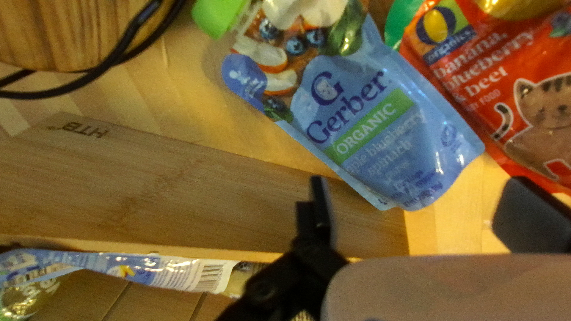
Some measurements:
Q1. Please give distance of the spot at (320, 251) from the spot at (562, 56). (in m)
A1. Around 0.123m.

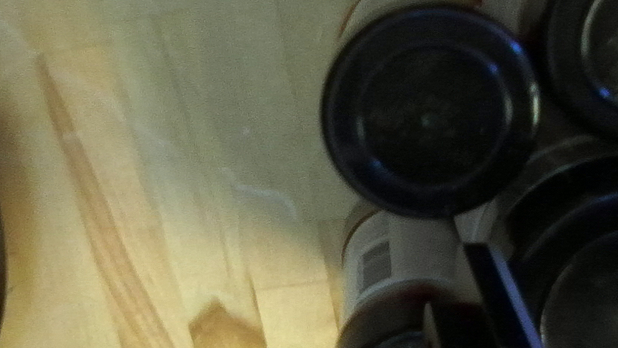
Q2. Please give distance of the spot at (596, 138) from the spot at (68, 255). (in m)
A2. Around 0.201m.

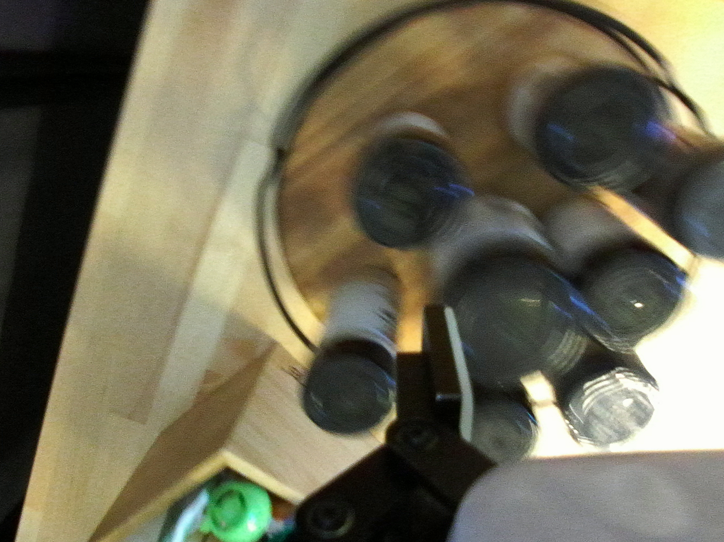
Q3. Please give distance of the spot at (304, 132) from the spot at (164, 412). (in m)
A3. Around 0.243m.

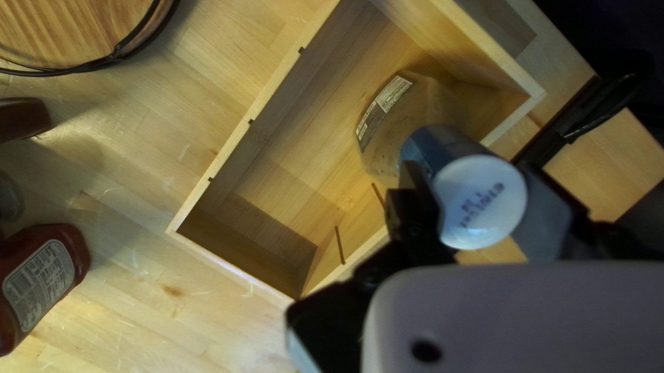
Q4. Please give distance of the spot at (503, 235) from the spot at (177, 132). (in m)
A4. Around 0.302m.

